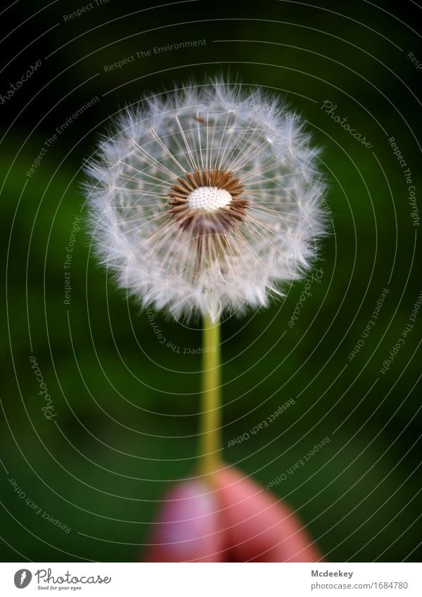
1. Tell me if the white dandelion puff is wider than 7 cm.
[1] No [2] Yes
[1]
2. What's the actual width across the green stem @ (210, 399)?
0.4 cm
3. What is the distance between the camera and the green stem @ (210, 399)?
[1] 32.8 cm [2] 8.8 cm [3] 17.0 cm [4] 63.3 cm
[3]
